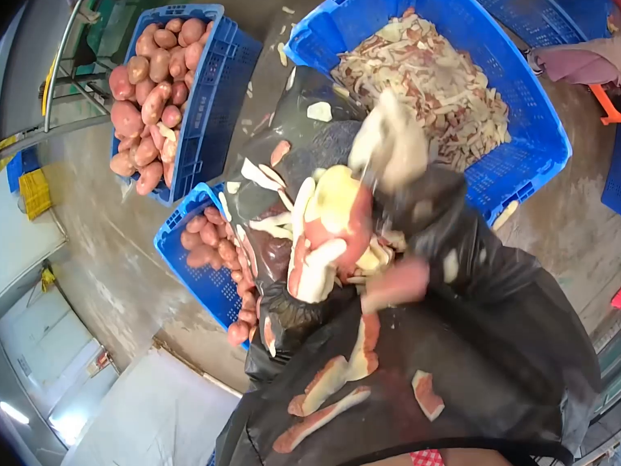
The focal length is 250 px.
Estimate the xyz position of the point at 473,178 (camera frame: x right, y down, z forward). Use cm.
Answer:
(44.7, -15.0, 56.8)

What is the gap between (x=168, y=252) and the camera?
0.778 m

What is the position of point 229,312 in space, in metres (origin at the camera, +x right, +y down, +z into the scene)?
(-0.307, 0.296, 0.866)

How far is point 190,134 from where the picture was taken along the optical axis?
0.587 meters

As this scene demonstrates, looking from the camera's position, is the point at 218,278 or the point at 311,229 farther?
the point at 218,278

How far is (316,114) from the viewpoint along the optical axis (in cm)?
30.6

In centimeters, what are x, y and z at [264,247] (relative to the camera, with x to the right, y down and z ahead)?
(-7.7, 2.4, 41.2)

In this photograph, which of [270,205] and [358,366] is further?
[270,205]

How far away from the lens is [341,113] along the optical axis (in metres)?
0.321

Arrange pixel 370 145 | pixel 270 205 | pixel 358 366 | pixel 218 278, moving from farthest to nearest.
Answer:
pixel 218 278
pixel 270 205
pixel 370 145
pixel 358 366

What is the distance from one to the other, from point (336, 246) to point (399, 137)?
140 millimetres

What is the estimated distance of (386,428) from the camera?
14.5 cm

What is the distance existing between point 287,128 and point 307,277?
198 mm

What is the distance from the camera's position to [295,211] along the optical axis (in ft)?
1.046

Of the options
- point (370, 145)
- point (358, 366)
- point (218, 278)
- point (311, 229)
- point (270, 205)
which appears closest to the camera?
point (358, 366)

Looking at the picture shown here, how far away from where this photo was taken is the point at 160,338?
5.753ft

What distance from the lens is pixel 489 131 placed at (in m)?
0.561

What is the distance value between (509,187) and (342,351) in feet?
1.595

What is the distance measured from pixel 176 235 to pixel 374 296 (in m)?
0.775

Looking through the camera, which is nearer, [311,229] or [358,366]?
[358,366]

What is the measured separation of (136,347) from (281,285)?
2.931 metres

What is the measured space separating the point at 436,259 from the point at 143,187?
74.1 cm

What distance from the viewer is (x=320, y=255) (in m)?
0.288
